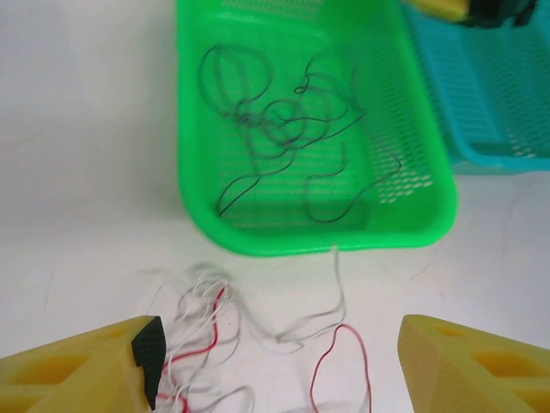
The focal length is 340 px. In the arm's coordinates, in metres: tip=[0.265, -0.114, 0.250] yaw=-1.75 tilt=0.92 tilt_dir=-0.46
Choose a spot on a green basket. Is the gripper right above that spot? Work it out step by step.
Green basket: at (309, 239)
Going straight down, the gripper lands at: (192, 349)
Error right in the image: about 0.072 m
Error up in the image: about 0.077 m
Image right, in the arm's axes = (cos(yaw), sin(yaw)) = (cos(-1.75), sin(-1.75)) = (-0.178, -0.984)
Image up, in the arm's axes = (-sin(yaw), cos(yaw)) = (0.984, -0.178)
Move = error right * image right + error up * image up = 0.072 * (-0.178, -0.984) + 0.077 * (0.984, -0.178) = (0.063, -0.085) m
New position = tip + move = (0.265, -0.114) + (0.063, -0.085) = (0.328, -0.199) m
Length of the move = sqrt(0.063^2 + (-0.085)^2) = 0.106 m
Lined up (within 0.02 m)? 0.106 >= 0.02, so no
